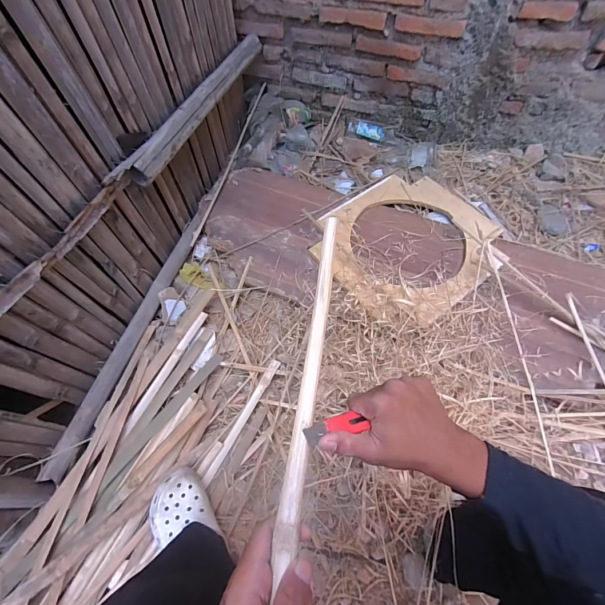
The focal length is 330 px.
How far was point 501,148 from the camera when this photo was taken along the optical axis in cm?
117.7

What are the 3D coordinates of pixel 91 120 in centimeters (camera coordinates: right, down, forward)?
(-41.8, -36.1, 64.9)

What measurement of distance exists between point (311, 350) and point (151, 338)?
63.5cm

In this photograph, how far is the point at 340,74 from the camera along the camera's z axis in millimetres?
1150

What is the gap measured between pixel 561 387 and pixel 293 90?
1270 millimetres

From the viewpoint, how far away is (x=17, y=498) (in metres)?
0.597

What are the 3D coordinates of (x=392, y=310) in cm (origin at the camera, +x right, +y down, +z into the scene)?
(22.6, 2.1, 82.3)

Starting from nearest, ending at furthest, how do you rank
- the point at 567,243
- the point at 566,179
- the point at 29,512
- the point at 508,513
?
the point at 508,513, the point at 29,512, the point at 567,243, the point at 566,179

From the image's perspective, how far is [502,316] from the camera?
809mm

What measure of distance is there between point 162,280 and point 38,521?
57.3 centimetres

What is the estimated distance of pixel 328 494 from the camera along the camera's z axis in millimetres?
679

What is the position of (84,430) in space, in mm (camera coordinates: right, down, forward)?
(-469, 275, 704)

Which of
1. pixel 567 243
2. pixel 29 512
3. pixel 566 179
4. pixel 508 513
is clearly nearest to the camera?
pixel 508 513

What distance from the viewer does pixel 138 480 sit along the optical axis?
650mm

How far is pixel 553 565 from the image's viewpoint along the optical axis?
27.1 centimetres

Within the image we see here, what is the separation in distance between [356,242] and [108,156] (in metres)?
0.645

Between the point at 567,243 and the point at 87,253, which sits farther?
the point at 567,243

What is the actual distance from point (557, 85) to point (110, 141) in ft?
4.200

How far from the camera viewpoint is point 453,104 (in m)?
1.102

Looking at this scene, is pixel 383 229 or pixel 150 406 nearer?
pixel 150 406

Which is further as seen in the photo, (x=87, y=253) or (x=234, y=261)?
(x=234, y=261)

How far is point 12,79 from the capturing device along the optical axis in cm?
50.8

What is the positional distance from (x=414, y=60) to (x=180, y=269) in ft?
3.230
